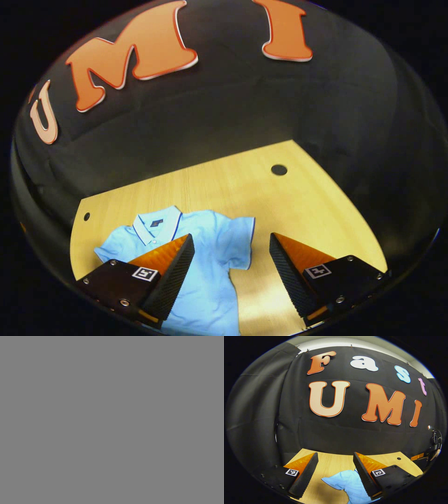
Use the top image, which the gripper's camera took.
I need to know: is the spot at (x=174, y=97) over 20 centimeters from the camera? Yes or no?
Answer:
Yes
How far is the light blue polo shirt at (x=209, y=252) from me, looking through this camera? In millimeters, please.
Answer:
283 millimeters
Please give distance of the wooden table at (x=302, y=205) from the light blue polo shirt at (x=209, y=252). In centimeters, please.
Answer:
25.8 centimeters
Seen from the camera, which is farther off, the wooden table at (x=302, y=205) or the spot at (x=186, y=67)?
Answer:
The wooden table at (x=302, y=205)
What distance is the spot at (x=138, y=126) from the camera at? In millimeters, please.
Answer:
353 millimeters
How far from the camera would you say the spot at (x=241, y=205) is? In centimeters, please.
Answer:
37.2 centimeters
